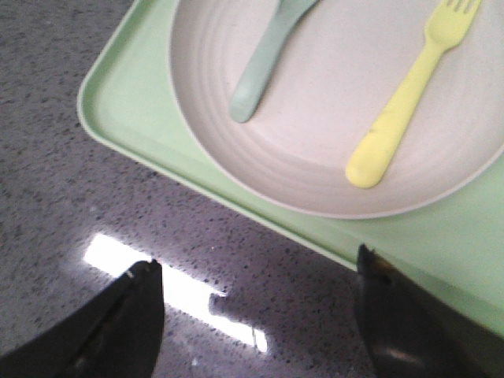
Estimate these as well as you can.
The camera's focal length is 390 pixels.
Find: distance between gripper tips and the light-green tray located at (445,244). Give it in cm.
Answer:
About 16.9 cm
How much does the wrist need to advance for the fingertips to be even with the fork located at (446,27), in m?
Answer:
About 0.187 m
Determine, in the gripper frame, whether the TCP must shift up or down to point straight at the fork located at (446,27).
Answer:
Up
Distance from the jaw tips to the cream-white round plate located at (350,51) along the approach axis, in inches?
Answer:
About 7.4 in
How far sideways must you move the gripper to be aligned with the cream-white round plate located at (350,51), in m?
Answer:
0.066 m to the right
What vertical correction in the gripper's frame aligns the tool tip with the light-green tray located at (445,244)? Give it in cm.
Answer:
5.0 cm down
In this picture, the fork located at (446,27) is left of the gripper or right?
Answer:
Right
